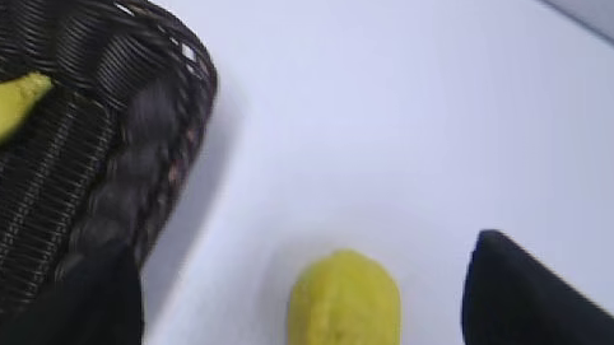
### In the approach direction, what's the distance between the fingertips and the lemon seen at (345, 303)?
0.147 m

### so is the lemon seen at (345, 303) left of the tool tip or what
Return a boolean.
False

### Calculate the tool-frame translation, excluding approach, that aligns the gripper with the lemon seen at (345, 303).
0.021 m right and 0.118 m down

